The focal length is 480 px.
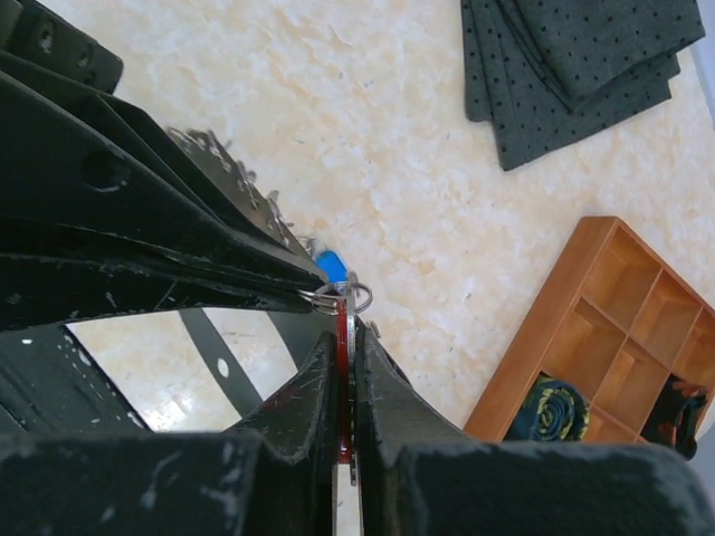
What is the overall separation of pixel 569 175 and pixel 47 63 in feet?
1.66

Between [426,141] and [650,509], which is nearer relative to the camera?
[650,509]

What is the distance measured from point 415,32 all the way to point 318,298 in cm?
37.1

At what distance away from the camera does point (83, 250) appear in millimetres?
95

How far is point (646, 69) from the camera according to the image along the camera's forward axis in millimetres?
505

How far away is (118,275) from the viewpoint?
0.10 m

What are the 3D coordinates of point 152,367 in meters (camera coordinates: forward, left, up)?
(0.386, 0.164, -0.080)

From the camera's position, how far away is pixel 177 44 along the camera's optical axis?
37.0 centimetres

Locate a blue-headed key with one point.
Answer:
(333, 265)

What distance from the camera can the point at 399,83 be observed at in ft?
1.43

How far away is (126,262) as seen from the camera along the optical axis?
0.10 metres

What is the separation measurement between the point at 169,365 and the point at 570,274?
39.0cm

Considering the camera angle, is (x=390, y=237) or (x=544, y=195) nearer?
(x=390, y=237)

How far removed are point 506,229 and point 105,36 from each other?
15.21 inches

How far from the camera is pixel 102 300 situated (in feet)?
0.33

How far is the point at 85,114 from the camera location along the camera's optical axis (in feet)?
0.38

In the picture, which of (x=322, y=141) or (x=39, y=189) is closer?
(x=39, y=189)

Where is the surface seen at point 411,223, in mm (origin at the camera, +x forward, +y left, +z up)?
(454, -51, 41)
